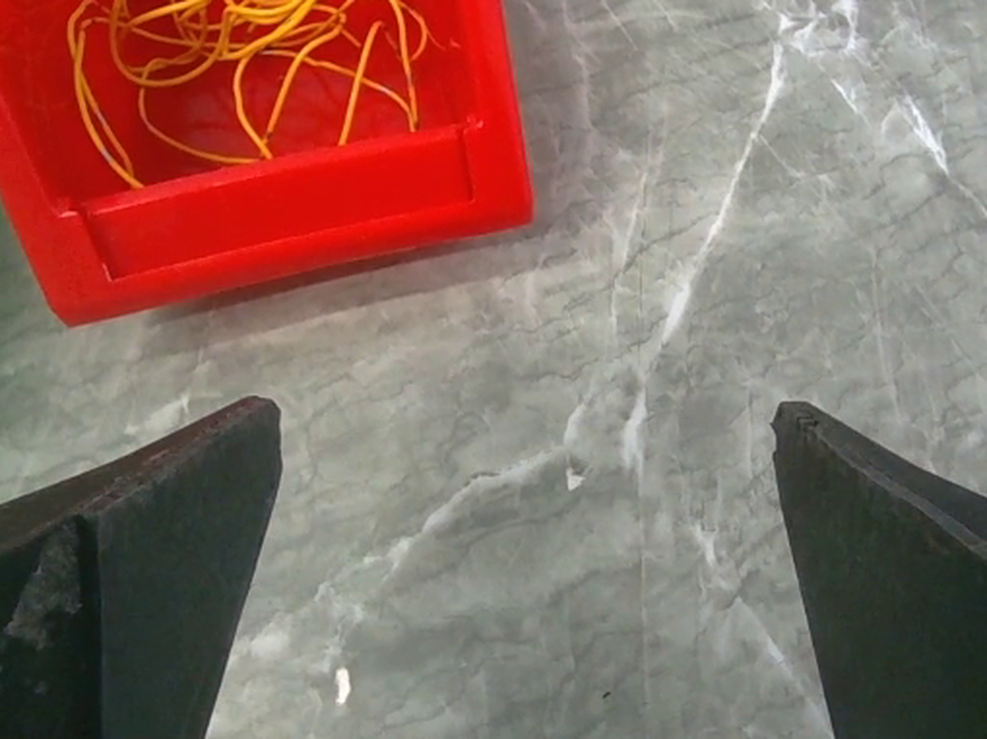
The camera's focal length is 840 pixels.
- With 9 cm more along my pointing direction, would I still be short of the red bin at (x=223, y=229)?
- Nope.
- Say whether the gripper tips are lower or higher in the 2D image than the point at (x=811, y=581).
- In the 2D image, the gripper tips appear higher than the point at (x=811, y=581).
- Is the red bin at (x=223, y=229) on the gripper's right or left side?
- Should be left.
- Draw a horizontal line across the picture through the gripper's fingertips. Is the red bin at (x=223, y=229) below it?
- Nope.
